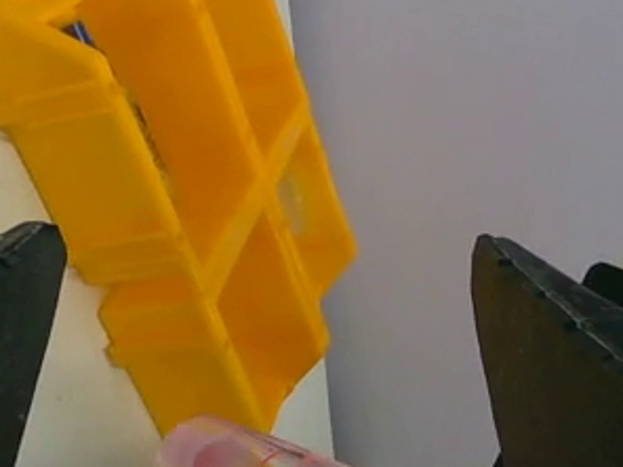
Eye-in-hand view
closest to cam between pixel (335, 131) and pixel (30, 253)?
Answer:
pixel (30, 253)
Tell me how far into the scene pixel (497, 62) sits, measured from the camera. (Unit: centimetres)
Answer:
approximately 81.0 cm
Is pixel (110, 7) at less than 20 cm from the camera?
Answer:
no
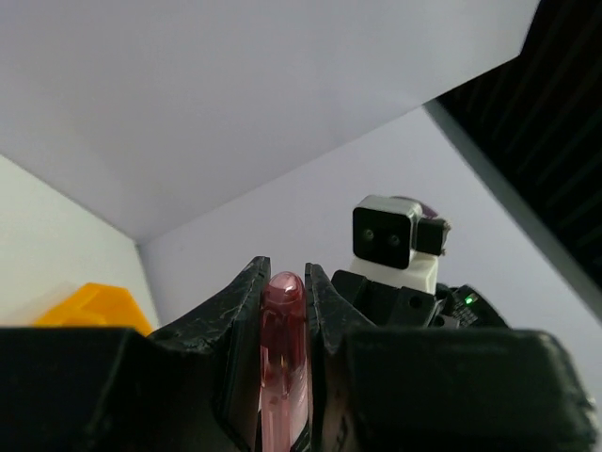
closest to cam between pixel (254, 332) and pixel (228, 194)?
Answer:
pixel (254, 332)
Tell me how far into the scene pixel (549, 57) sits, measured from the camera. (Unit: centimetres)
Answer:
approximately 232.0 cm
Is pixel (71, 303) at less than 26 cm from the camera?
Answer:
no
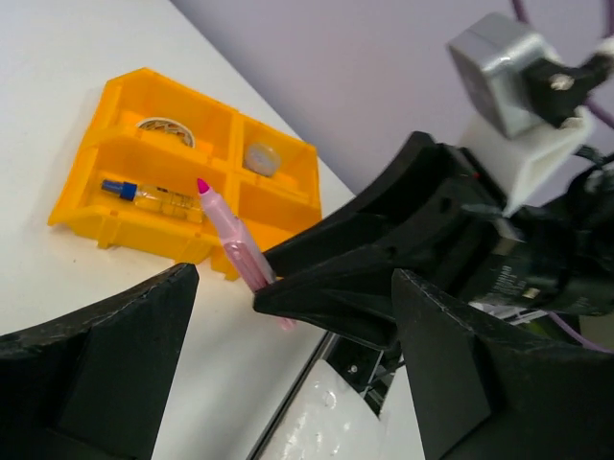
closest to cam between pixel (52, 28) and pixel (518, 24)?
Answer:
pixel (518, 24)
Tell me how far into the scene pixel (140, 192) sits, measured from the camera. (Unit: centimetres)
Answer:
approximately 46.8 cm
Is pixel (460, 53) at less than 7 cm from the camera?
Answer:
no
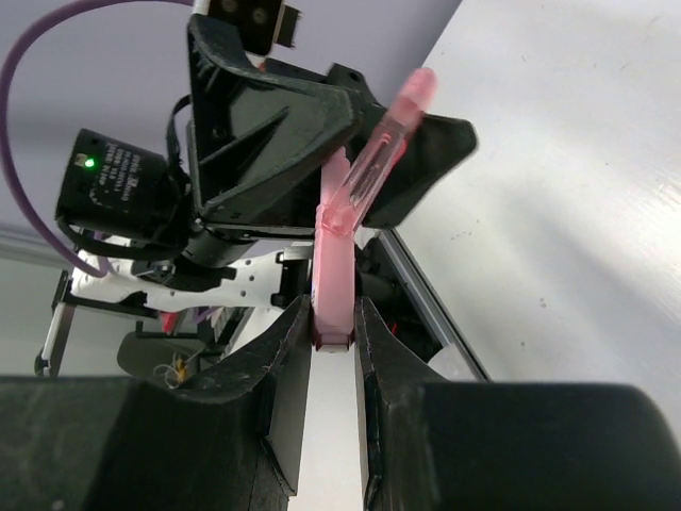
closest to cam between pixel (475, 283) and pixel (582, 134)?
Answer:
pixel (582, 134)
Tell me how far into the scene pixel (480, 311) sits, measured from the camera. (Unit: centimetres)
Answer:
approximately 41.3 cm
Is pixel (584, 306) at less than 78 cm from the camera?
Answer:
yes
